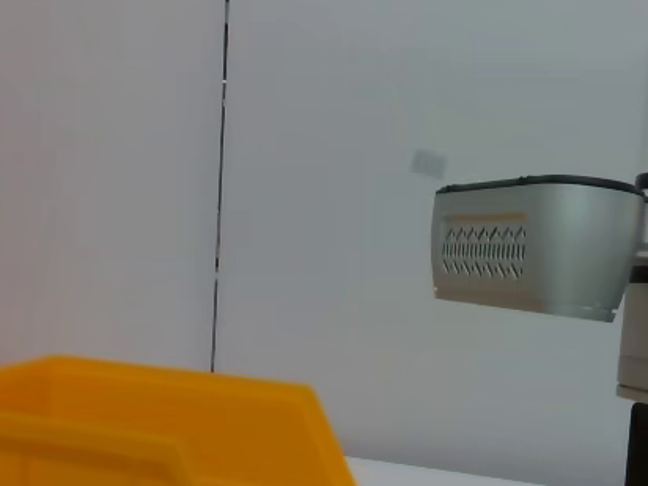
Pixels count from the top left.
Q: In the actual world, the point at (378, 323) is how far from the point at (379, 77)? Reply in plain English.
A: That's roughly 21.8 centimeters.
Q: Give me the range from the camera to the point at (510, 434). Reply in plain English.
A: Roughly 82.4 centimeters from the viewpoint.
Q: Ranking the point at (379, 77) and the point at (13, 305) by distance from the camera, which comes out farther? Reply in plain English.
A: The point at (379, 77) sits farther back.
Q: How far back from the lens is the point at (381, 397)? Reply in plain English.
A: It's about 85.4 centimeters away.
